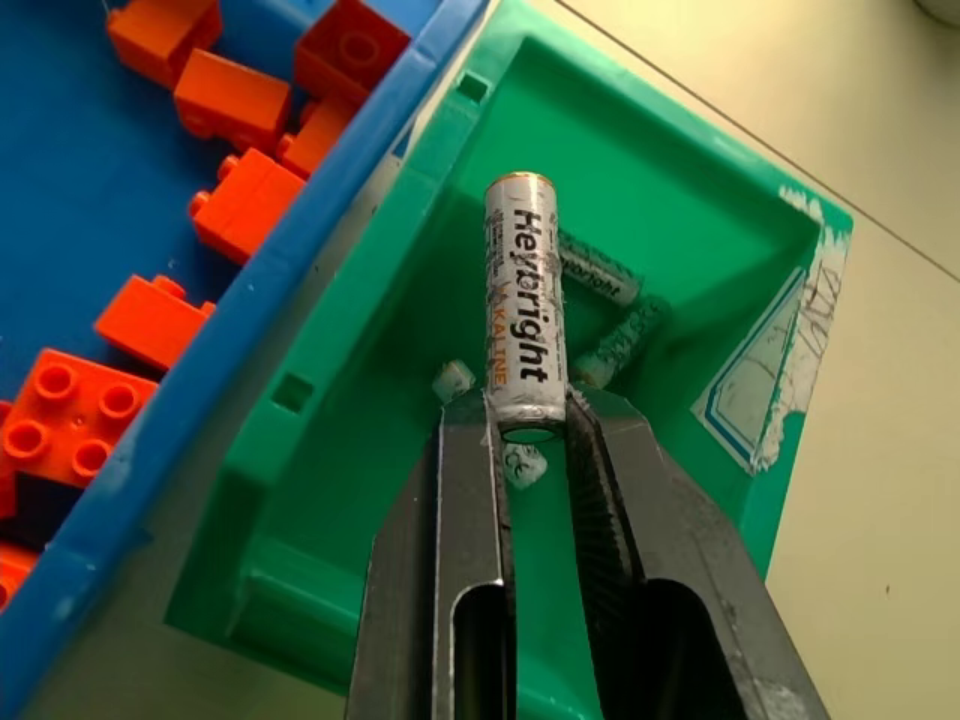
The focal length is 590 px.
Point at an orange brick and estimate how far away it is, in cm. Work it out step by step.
Location: (228, 101)
Endpoints: (177, 84), (284, 125)
Apparent span = sqrt((284 - 177)**2 + (125 - 84)**2) = 115 px
Real span ~ 3.4 cm
Distance = focal length * real span / apparent span = 590 * 3.4 / 115 = 17.4 cm
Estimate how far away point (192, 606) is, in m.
0.122
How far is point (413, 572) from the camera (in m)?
0.061
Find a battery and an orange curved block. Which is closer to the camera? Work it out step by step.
Battery: pixel (525, 300), depth ~ 10.9 cm
Orange curved block: pixel (75, 405), depth ~ 14.8 cm
Depths: 10.9 < 14.8
Closer to the camera: battery
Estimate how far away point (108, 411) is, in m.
0.147
